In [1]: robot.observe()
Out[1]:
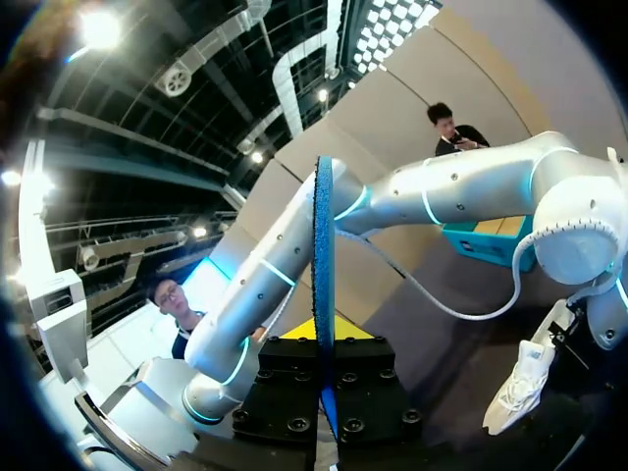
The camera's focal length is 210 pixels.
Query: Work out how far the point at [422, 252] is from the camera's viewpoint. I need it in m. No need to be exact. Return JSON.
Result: {"estimate_m": 1.8}
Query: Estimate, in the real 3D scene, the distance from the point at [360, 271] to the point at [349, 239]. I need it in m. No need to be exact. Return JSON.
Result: {"estimate_m": 0.3}
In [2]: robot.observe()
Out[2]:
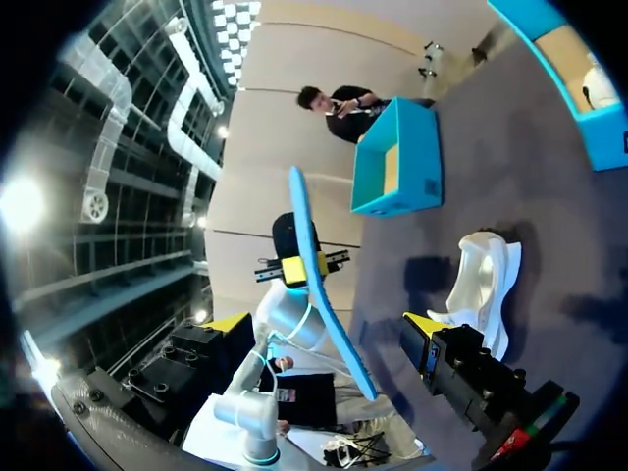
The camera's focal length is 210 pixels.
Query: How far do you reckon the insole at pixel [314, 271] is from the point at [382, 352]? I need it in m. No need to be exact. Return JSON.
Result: {"estimate_m": 0.7}
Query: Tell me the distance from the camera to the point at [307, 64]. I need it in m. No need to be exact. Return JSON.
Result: {"estimate_m": 1.4}
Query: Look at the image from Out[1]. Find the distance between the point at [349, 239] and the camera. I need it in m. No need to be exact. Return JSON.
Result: {"estimate_m": 1.7}
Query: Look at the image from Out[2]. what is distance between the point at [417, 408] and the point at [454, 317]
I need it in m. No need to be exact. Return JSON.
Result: {"estimate_m": 0.4}
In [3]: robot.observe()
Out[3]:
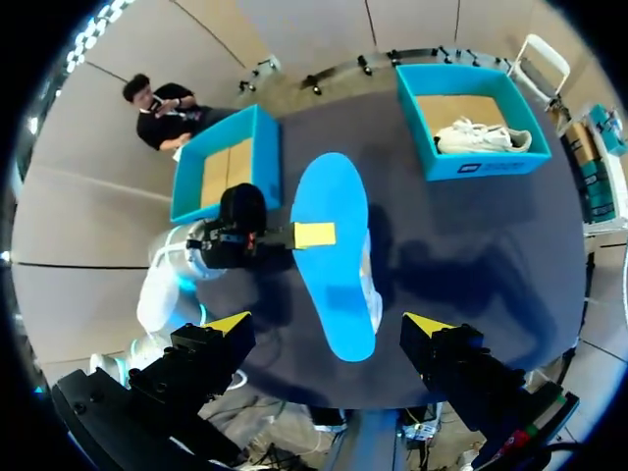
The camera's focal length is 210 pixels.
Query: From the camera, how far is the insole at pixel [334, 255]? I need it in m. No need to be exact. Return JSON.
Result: {"estimate_m": 0.2}
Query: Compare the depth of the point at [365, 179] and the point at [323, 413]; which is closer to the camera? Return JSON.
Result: {"estimate": "point at [365, 179]"}
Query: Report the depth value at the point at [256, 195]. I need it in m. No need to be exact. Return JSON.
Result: {"estimate_m": 0.3}
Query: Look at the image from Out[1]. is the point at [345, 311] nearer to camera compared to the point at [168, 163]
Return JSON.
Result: {"estimate": true}
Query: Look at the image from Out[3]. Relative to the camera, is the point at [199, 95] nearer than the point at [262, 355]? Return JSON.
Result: {"estimate": false}
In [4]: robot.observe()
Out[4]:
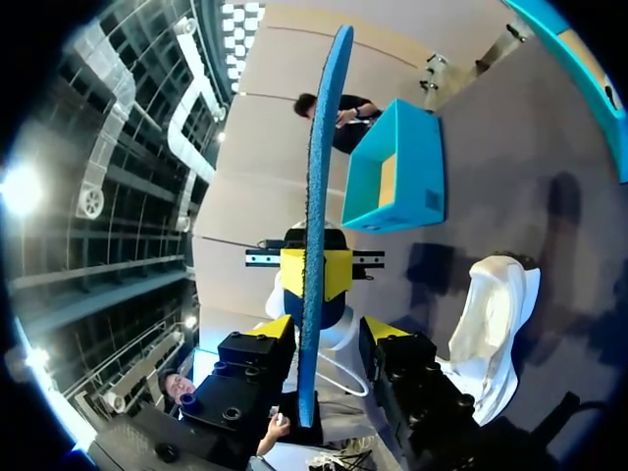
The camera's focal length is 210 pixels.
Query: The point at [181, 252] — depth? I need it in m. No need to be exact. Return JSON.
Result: {"estimate_m": 5.3}
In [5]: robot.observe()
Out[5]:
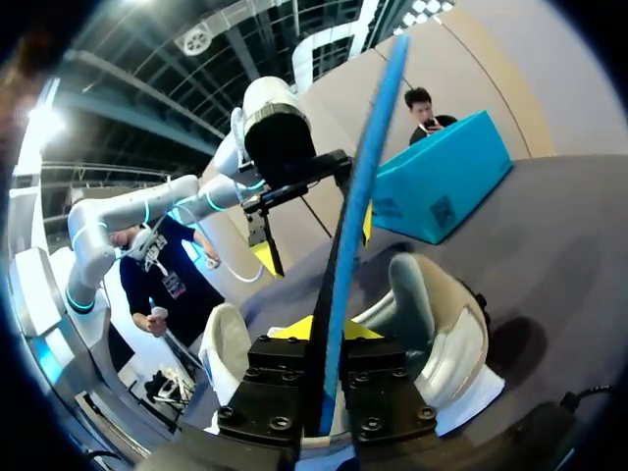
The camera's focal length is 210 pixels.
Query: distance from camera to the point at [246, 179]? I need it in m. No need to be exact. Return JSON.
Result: {"estimate_m": 0.4}
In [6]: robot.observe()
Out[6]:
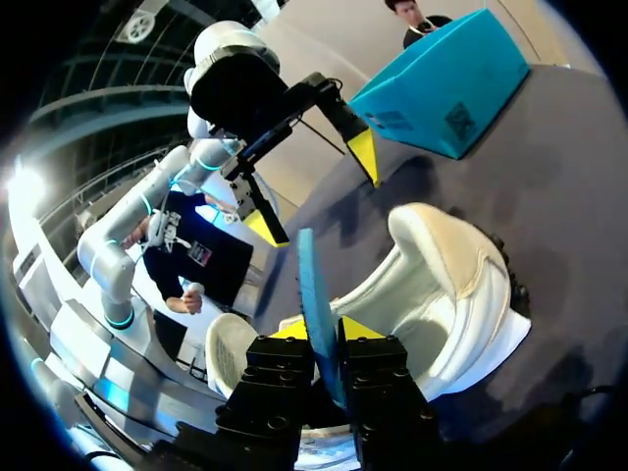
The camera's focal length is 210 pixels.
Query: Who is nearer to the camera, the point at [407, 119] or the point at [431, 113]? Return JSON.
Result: {"estimate": "point at [431, 113]"}
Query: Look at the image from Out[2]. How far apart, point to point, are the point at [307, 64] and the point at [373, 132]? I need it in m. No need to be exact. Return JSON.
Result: {"estimate_m": 1.6}
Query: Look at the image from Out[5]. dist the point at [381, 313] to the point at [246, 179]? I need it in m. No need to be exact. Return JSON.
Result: {"estimate_m": 0.3}
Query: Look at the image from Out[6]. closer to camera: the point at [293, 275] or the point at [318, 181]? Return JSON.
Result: {"estimate": "point at [293, 275]"}
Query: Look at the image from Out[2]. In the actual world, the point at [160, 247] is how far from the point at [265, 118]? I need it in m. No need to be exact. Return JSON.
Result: {"estimate_m": 5.0}
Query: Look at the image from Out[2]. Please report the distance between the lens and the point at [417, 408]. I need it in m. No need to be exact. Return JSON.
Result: {"estimate_m": 0.4}
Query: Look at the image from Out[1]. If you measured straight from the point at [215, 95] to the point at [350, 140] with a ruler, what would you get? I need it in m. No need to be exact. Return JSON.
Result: {"estimate_m": 3.9}
